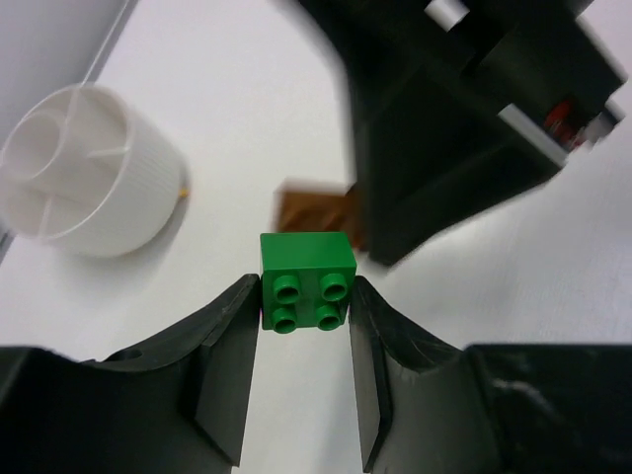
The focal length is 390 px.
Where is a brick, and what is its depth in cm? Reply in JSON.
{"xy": [307, 262], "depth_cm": 13.0}
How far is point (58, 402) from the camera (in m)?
0.039
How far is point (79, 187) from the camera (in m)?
0.330
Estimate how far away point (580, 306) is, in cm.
27.8
